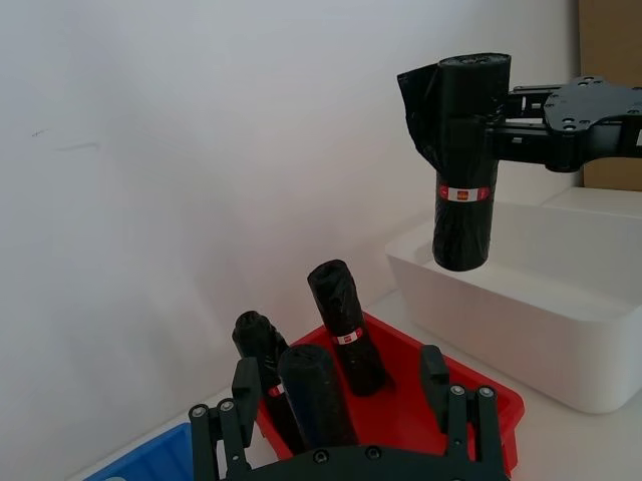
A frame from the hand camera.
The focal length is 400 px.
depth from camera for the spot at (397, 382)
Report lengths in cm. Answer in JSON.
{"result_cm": 44.3}
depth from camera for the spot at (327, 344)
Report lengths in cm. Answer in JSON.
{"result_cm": 47.4}
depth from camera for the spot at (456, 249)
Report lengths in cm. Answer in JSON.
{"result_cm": 29.3}
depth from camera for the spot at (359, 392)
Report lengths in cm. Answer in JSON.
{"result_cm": 44.0}
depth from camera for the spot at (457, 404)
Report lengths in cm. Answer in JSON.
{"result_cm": 14.9}
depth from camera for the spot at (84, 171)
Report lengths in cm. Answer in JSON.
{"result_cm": 41.7}
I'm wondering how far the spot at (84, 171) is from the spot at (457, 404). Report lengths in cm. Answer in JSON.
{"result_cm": 42.6}
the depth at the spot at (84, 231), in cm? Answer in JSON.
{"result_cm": 42.5}
